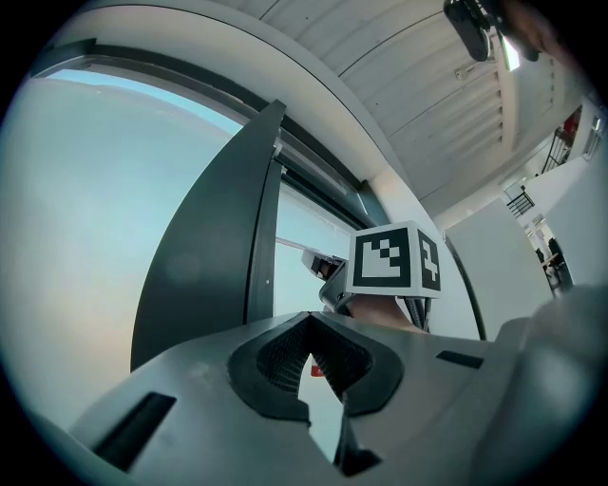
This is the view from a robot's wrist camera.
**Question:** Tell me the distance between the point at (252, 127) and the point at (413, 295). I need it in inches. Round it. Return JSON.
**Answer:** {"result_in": 15}

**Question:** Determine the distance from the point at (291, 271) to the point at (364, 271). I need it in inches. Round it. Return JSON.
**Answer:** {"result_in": 8}

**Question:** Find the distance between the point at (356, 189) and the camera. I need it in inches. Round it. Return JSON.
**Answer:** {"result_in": 47}

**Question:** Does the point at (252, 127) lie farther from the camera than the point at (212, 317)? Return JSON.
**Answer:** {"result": true}

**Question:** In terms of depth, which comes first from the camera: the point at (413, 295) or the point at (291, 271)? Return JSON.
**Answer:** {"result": "point at (413, 295)"}

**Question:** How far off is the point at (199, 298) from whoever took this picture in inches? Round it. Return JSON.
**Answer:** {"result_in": 3}

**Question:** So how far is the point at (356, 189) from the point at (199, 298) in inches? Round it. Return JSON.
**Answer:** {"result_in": 53}

